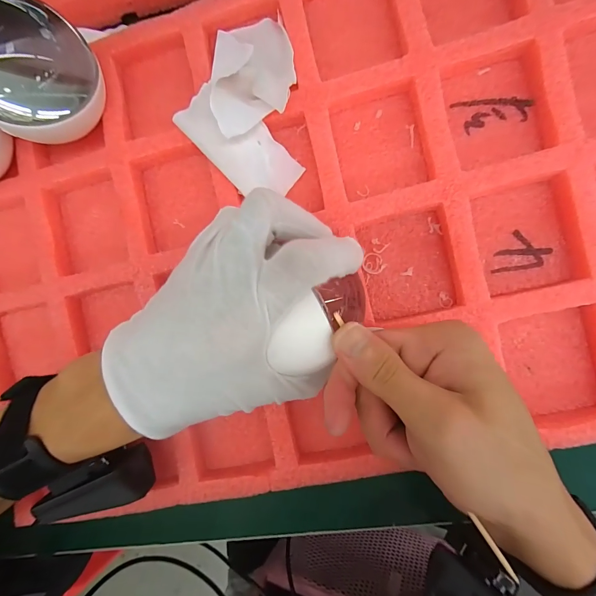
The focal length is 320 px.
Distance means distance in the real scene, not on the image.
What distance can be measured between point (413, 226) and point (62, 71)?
236 mm

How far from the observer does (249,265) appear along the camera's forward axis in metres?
0.13

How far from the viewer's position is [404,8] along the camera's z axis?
19.5cm

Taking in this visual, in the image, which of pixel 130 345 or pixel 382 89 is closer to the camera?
pixel 130 345

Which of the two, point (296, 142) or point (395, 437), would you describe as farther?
point (296, 142)

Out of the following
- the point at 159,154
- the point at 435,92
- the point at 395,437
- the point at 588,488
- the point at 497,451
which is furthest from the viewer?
the point at 588,488

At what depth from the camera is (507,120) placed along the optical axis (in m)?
0.20

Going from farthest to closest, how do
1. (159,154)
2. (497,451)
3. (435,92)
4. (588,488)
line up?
(588,488), (159,154), (435,92), (497,451)

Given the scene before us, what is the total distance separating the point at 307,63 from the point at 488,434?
23.0cm

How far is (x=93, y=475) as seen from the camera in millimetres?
196

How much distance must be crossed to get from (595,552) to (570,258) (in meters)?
0.15

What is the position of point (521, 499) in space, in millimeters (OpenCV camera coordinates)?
(89, 81, 128)

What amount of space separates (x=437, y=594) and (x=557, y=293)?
0.566 feet

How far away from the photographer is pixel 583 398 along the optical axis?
0.659 ft

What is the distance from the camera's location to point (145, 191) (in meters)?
0.23

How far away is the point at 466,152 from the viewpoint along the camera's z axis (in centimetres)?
20.6

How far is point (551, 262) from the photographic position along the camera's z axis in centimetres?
20.0

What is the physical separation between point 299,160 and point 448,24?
128mm

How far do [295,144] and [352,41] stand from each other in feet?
0.26

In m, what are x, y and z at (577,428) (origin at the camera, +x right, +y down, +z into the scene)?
(0.164, 0.076, 0.188)

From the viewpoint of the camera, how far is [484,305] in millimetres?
193

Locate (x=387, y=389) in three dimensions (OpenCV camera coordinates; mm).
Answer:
(40, 41, 143)

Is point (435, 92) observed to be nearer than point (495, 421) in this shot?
No
